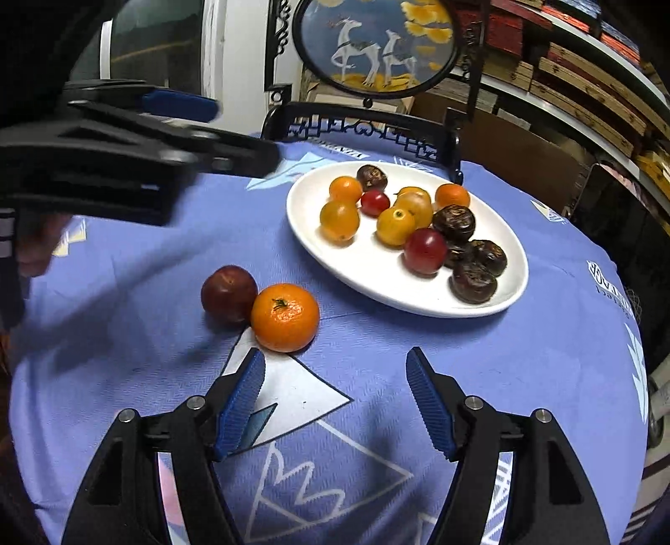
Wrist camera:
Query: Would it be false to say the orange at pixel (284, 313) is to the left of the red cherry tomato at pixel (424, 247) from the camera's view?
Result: no
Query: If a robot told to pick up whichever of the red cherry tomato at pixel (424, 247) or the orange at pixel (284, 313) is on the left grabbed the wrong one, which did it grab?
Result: the red cherry tomato
